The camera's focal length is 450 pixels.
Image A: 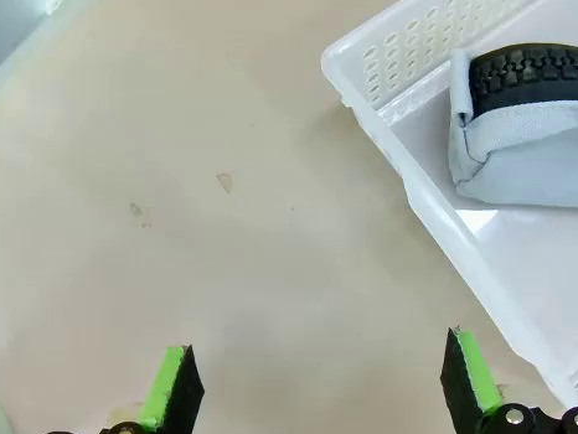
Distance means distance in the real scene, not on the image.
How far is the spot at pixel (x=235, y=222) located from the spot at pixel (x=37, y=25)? Straight line: 180.7 centimeters.
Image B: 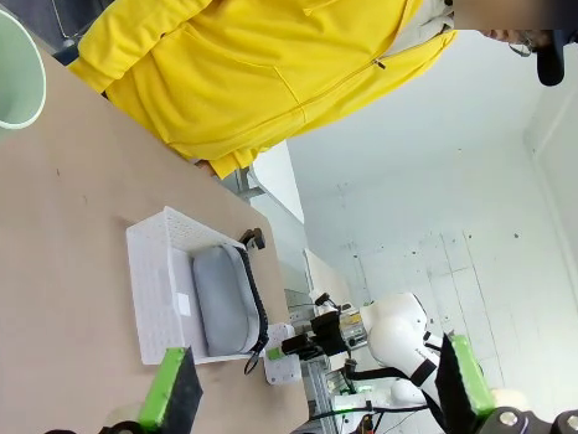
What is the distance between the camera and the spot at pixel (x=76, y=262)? Depth: 48.9 centimeters.
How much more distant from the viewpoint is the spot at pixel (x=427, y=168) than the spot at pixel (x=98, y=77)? Close to 325.8 centimeters.
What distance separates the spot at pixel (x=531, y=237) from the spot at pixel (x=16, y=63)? My estimate is 388.1 centimeters.
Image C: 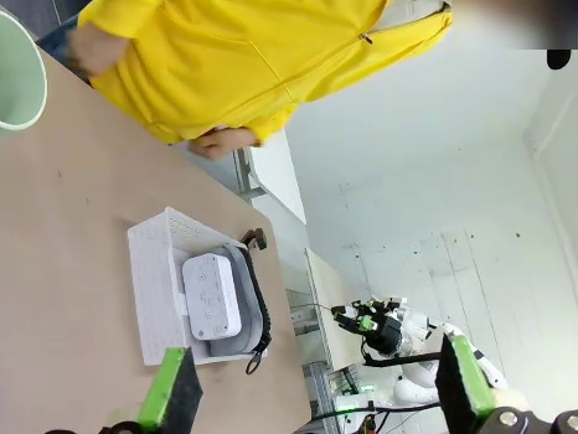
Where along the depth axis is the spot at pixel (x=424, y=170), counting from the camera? Approximately 389.9 centimeters.
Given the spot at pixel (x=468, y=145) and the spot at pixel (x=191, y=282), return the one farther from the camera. The spot at pixel (x=468, y=145) is the more distant one.
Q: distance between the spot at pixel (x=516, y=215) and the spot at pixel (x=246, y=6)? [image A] Somewhere around 21.4 centimeters.
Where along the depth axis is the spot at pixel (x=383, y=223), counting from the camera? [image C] 386.5 centimeters.
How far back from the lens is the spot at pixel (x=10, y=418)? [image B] It's about 32.2 centimeters away.
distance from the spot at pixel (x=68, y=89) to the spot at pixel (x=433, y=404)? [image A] approx 32.2 centimeters
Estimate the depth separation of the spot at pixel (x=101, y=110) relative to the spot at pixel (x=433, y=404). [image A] Estimated 6.3 centimeters.
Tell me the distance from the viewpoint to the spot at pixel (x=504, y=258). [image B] It's roughly 344.8 centimeters from the lens.
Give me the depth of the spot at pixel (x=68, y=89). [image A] About 29.6 centimeters.
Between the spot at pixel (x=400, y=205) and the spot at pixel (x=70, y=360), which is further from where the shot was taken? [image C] The more distant is the spot at pixel (x=400, y=205).
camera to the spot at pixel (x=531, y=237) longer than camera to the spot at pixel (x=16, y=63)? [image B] yep
